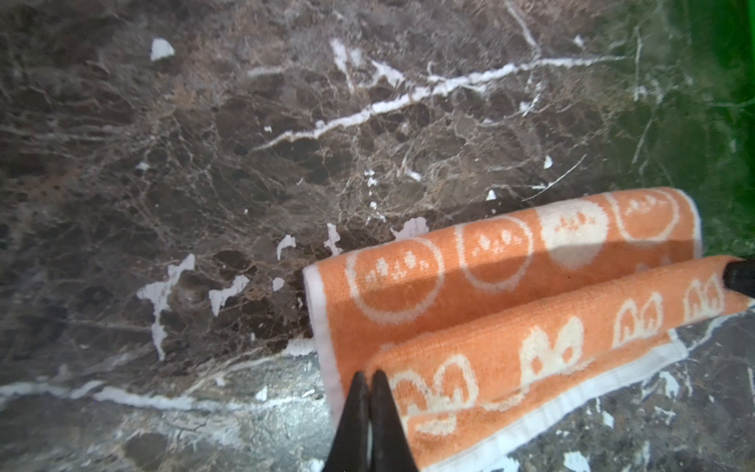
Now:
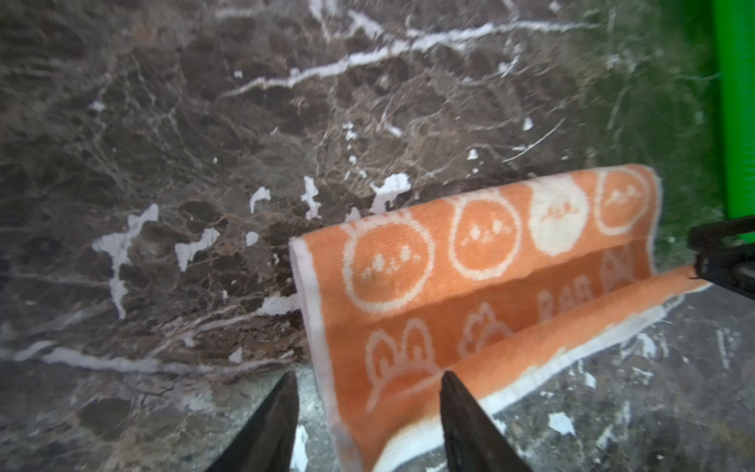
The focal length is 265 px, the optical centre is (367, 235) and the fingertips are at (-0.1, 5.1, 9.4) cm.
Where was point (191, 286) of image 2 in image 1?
[223, 329]
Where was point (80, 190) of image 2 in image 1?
[127, 243]
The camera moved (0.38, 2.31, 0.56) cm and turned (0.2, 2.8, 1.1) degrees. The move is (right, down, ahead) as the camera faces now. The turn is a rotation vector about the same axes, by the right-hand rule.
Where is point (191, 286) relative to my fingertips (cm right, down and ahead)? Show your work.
In image 1: (223, 329)
Lens distortion: small
With the camera's turn undone = (223, 329) rotated by (-0.2, -2.8, -1.1) degrees = (207, 336)
Parallax in y = 336 - 286 = 50 px
Pixels from centre = 336 - 235 = 101 px
Depth = (focal length * move down - pixels from centre * move ahead) / parallax = (265 * 2.31 - 101 * 0.56) / 50 = (612.15 - 56.56) / 50 = 555.59 / 50 = 11.1 cm
Right of the camera = (x - centre x) * depth / focal length = (191 - 367) * 11.1 / 265 = -7.4 cm
Down from the camera = (y - centre y) * depth / focal length = (286 - 235) * 11.1 / 265 = 2.1 cm
From the fingertips = (right, down, depth) - fingertips = (-7.4, 2.1, 11.1) - (-0.1, 5.1, 9.4) = (-7.3, -3.0, 1.7) cm
Between the fingers? no
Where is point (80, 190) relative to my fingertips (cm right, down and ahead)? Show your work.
In image 1: (127, 243)
Lens distortion: small
With the camera's turn undone = (127, 243) rotated by (-0.2, -2.8, -1.1) degrees = (102, 249)
Parallax in y = 249 - 190 = 59 px
Pixels from centre = 249 - 235 = 14 px
Depth = (focal length * move down - pixels from centre * move ahead) / parallax = (265 * 2.31 - 14 * 0.56) / 59 = (612.15 - 7.84) / 59 = 604.31 / 59 = 10.2 cm
Right of the camera = (x - centre x) * depth / focal length = (80 - 367) * 10.2 / 265 = -11.0 cm
Down from the camera = (y - centre y) * depth / focal length = (190 - 235) * 10.2 / 265 = -1.7 cm
From the fingertips = (right, down, depth) - fingertips = (-11.0, -1.7, 10.2) - (-0.1, 5.1, 9.4) = (-10.9, -6.8, 0.8) cm
Between the fingers? no
